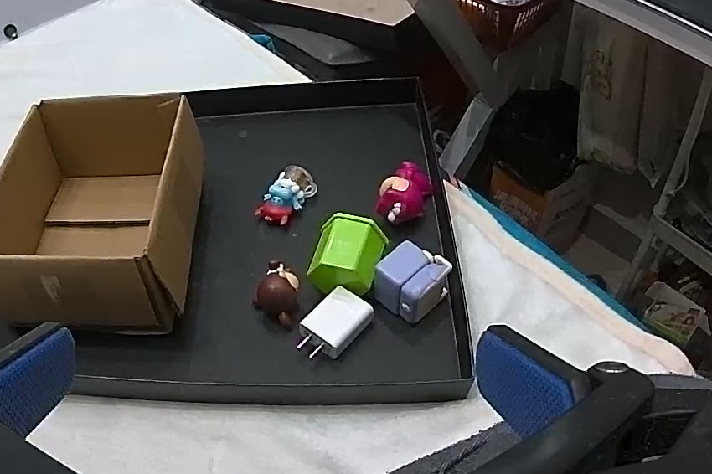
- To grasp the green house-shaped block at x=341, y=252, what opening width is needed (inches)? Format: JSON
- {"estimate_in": 1.9}
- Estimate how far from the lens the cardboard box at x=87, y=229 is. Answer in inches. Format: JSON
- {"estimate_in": 21.3}
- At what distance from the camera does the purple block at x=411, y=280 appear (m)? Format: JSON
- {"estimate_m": 0.434}
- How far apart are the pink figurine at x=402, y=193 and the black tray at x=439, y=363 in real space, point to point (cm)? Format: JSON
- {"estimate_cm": 14.4}
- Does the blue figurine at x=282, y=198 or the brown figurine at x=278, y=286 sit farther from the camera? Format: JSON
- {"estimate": "blue figurine"}
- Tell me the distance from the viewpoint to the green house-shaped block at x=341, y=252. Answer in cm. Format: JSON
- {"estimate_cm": 45.3}
